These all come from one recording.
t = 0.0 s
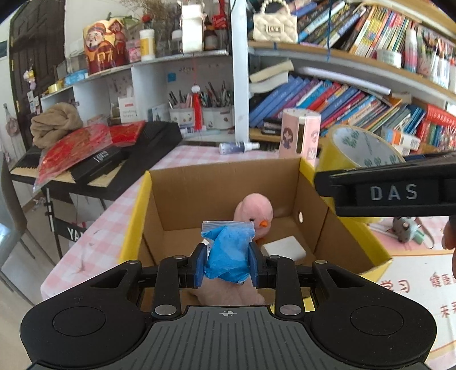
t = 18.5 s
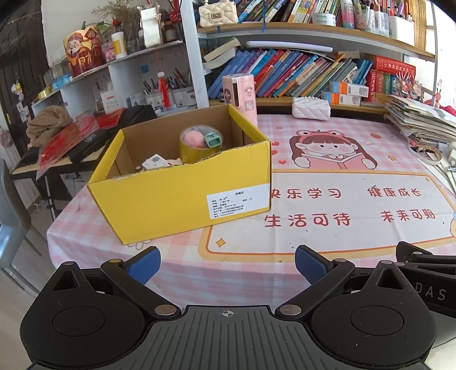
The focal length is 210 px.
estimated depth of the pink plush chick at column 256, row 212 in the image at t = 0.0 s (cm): 27.1
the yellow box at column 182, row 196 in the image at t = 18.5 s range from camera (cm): 26.3
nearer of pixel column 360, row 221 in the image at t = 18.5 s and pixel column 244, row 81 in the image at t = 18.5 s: pixel column 360, row 221 in the image at t = 18.5 s
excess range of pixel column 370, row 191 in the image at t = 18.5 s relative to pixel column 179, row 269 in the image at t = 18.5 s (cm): 5.9
